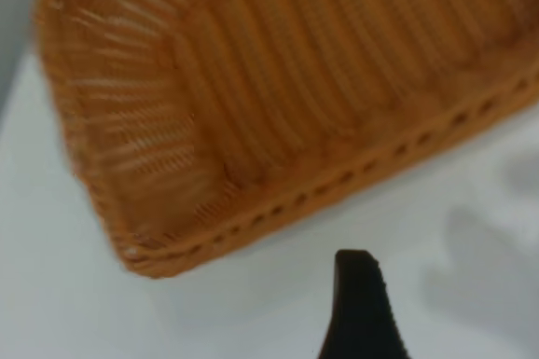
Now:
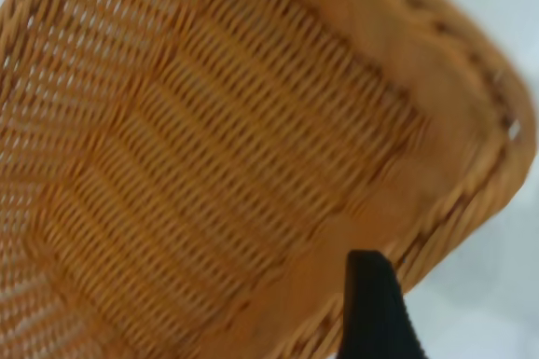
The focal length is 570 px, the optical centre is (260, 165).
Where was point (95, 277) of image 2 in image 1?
[209, 95]
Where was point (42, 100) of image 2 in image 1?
out of view
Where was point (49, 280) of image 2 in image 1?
[168, 87]
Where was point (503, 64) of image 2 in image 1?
out of view
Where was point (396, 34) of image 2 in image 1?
out of view
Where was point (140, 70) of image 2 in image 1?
out of view
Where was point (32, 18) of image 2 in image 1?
out of view
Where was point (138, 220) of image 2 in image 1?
[265, 51]
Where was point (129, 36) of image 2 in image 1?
out of view
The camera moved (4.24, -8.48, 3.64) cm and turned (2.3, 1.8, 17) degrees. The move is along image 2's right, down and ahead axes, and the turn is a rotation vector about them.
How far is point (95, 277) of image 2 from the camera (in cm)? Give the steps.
Match in image 1: (209, 95)
Lens distortion: small
Corrected for the turn = (209, 95) rotated by (-2.3, -1.8, -17) degrees = (176, 138)
Shift in y = 138 - 277 = -139 px
Pixels from centre = 138 - 165 = -27 px
Depth = (focal length * move down - pixels from centre * move ahead) / shift = (570 * (-8.48) - (-27) * 3.64) / (-139) = (-4833.6 - (-98.28)) / (-139) = -4735.32 / (-139) = 34.1 cm
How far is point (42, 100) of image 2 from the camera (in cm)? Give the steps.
Match in image 1: out of view, so can't triangulate
Depth ≈ 28.8 cm
